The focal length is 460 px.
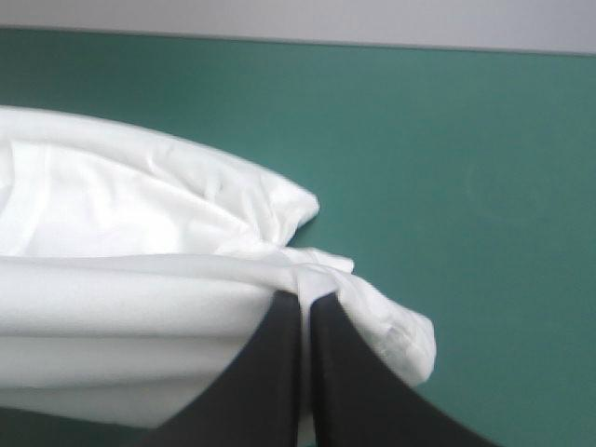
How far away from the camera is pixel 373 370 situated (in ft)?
0.27

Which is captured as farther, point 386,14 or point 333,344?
point 386,14

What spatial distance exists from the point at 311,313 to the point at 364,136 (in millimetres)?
289

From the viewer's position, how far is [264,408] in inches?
2.70

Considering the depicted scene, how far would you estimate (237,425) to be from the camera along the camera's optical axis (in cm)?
6.4

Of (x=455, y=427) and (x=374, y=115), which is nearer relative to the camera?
(x=455, y=427)

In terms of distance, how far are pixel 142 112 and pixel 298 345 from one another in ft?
1.07

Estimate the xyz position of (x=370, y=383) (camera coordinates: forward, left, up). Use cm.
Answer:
(7.7, -1.2, -3.0)

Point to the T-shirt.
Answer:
(129, 297)

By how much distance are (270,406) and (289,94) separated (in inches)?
13.71

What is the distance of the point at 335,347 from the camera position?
0.09 meters

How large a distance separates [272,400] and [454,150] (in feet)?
1.12

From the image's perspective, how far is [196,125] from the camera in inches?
14.87

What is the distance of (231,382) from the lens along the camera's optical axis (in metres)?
0.08

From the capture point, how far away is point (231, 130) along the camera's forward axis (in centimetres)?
37.7

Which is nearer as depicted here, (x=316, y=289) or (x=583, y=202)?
(x=316, y=289)

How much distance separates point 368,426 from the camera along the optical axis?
0.207 ft

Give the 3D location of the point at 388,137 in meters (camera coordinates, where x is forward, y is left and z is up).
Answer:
(0.379, -0.075, 0.053)
